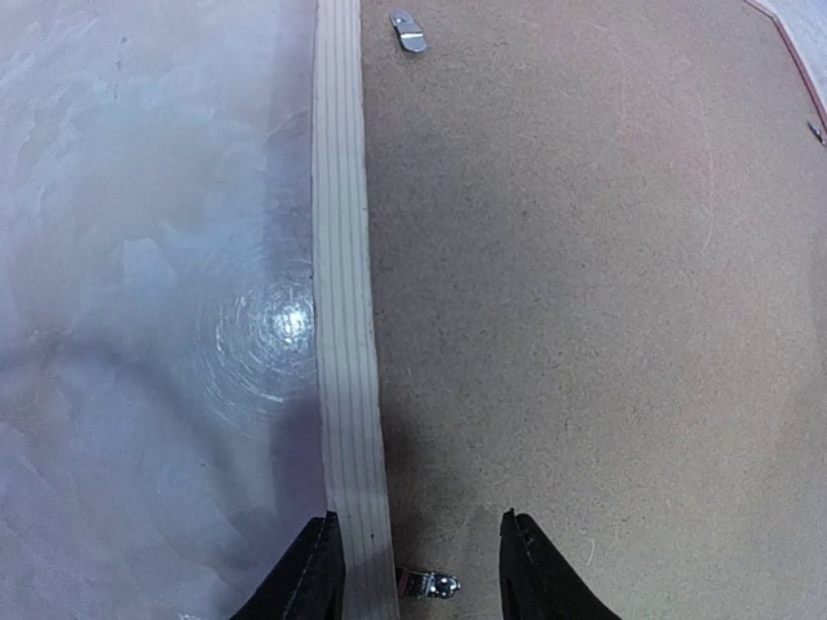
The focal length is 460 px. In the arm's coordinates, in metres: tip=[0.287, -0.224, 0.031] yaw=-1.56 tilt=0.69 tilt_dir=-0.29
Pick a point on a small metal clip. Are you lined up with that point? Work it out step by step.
Small metal clip: pixel (432, 584)
Going straight down, the gripper lands at: (403, 517)
Error right in the picture ~ 0.008 m
Error up in the picture ~ -0.019 m
Picture right, in the arm's axes = (cos(yaw), sin(yaw)) = (cos(-1.56), sin(-1.56)) = (0.011, -1.000)
Picture up, in the arm's axes = (-sin(yaw), cos(yaw)) = (1.000, 0.011)
Move = error right * picture right + error up * picture up = 0.008 * (0.011, -1.000) + (-0.019) * (1.000, 0.011) = (-0.019, -0.008) m
New position = tip + move = (0.287, -0.224) + (-0.019, -0.008) = (0.268, -0.232) m
Distance to move = sqrt((-0.019)**2 + (-0.008)**2) = 0.021 m
Lined up (within 0.02 m)? 0.021 >= 0.02, so no
